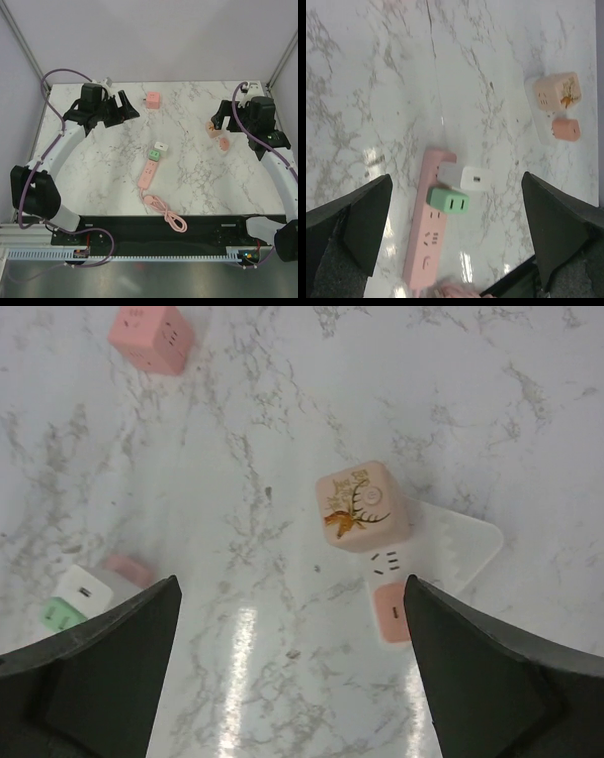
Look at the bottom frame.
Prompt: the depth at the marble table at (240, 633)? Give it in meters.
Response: 0.386

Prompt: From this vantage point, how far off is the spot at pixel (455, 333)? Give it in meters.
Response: 0.402

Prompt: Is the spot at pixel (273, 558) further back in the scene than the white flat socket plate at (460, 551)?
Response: Yes

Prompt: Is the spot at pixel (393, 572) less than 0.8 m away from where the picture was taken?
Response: Yes

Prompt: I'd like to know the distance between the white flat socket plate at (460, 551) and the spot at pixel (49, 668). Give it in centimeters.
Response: 30.0

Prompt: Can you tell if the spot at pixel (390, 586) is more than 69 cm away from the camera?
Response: No

